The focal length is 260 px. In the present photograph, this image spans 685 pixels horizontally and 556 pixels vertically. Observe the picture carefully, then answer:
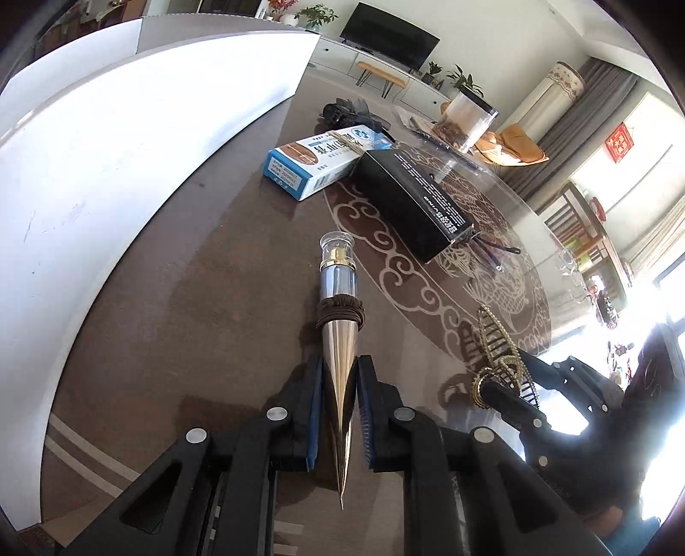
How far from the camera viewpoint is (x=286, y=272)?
5.98 inches

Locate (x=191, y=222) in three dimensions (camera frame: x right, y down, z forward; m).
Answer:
(-0.088, -0.046, 0.140)

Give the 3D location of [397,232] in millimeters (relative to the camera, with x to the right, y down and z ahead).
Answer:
(52, -54, 211)

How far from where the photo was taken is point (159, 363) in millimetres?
101

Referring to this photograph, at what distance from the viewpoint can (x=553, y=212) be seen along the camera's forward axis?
173.0 centimetres

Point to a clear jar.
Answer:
[466, 124]

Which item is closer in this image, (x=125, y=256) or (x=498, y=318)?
(x=125, y=256)

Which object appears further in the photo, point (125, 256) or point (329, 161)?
point (329, 161)

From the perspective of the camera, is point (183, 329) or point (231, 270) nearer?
point (183, 329)

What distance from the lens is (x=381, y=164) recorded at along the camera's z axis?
0.623ft

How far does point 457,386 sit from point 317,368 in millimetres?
114

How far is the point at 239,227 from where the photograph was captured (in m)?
0.15

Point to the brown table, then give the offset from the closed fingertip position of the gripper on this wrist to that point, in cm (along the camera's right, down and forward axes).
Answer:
[205,273], offset (-7.0, -4.7, 0.0)

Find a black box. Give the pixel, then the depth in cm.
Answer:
(410,200), 18.7 cm

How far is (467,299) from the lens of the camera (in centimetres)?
21.2

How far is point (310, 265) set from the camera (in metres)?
0.16

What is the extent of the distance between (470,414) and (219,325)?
173 mm

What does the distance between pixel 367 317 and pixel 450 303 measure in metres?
0.08

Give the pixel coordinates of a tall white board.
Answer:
[128, 141]

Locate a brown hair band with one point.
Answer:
[340, 312]

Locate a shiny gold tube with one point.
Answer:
(338,364)

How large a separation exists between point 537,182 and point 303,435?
112.01 inches

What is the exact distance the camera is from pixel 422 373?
0.16 meters
